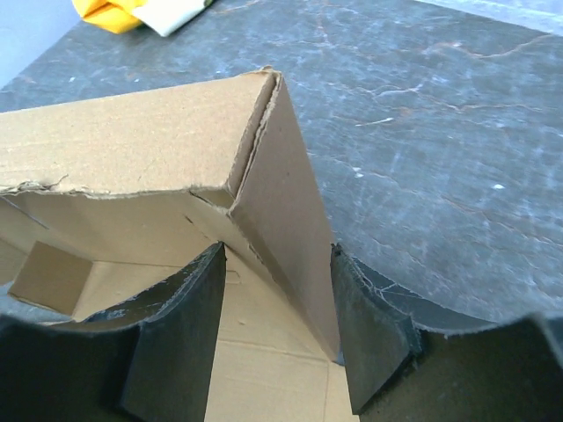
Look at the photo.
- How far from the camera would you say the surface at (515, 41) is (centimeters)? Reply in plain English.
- The camera is separated from the surface at (515, 41) by 31.4 centimeters.
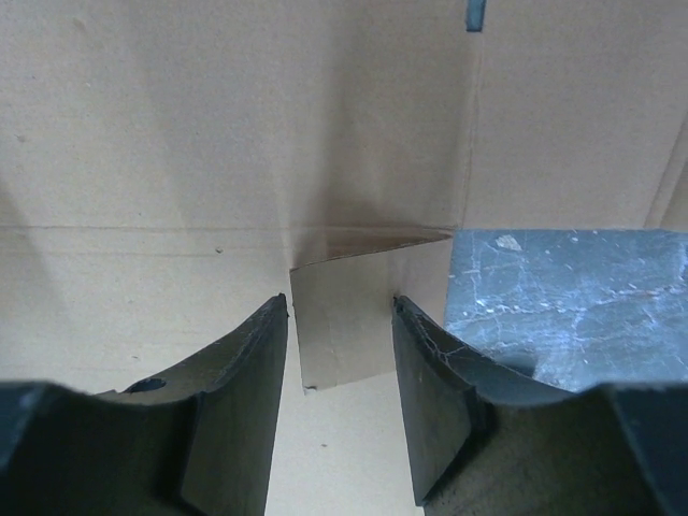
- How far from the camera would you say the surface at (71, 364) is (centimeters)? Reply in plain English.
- The camera is separated from the surface at (71, 364) by 19.8 centimeters.
